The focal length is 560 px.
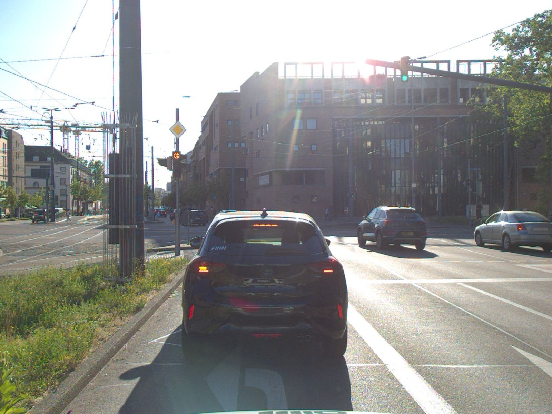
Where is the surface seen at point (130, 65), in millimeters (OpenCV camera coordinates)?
(-2817, -2614, 10799)

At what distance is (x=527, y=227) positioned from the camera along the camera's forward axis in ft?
67.1

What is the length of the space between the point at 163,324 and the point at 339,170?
68595 millimetres

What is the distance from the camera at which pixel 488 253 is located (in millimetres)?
18900

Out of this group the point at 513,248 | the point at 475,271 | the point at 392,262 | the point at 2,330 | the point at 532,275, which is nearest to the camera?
the point at 2,330

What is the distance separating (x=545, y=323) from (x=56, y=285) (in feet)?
28.4

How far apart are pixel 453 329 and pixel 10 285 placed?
8.35m

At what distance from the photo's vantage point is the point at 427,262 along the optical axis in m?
15.7

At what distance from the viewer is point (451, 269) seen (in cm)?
1392

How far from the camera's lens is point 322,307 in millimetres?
5282

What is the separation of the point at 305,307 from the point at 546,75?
4093 cm

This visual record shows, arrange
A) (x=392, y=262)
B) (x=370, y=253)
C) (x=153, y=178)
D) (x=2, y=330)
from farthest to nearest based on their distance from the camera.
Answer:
(x=153, y=178) > (x=370, y=253) > (x=392, y=262) > (x=2, y=330)

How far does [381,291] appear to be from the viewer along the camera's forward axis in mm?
10476

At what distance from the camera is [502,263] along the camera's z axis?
1567 centimetres

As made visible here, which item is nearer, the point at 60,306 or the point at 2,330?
the point at 2,330

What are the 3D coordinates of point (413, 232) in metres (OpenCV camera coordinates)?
(4.95, 0.88, 20.04)

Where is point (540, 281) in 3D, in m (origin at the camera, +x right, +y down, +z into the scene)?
(5.55, 1.50, 11.75)

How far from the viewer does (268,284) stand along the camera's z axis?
5247mm

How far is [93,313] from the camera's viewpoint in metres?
7.02

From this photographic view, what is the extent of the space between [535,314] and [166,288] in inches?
233

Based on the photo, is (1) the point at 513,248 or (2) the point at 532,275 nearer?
(2) the point at 532,275

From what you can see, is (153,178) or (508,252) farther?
(153,178)

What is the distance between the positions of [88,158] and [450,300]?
33657mm
